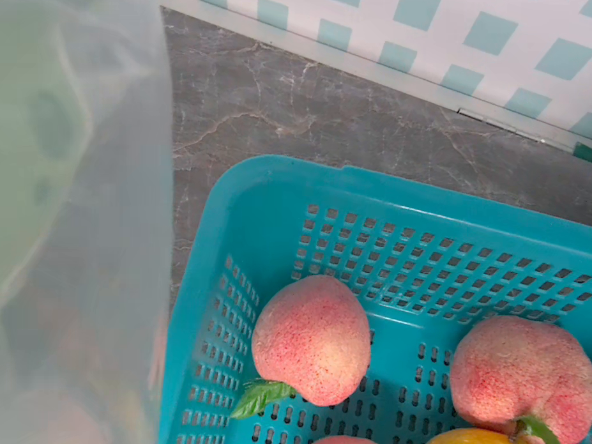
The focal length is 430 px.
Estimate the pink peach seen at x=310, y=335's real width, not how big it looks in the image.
Looks like 6.8 cm.
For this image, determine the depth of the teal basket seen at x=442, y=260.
24.7 cm or so.
